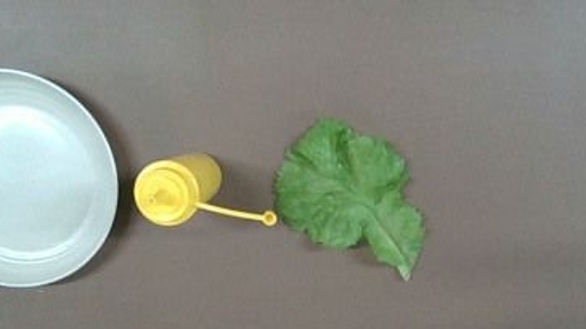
Would you mind estimating how wide the green lettuce leaf @ [339, 180] is (mm)? Digits only. 141
Where along the depth axis is the green lettuce leaf @ [339, 180], counting from the camera (mm)? Digits only. 580
